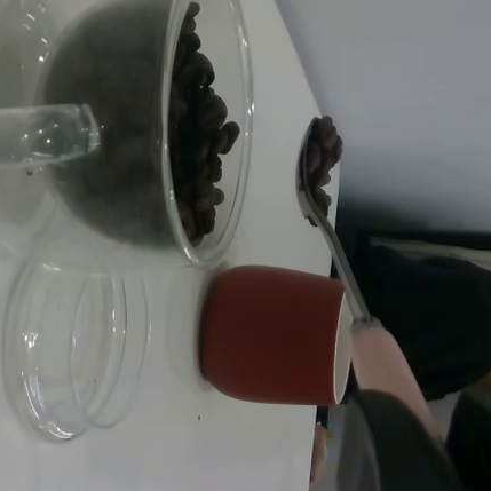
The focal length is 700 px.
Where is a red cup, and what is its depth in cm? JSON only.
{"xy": [275, 325], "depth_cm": 43.4}
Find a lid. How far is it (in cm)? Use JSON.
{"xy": [77, 329], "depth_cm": 31.6}
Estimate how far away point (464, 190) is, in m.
1.112
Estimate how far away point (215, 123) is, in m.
0.231
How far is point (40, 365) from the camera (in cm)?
29.0
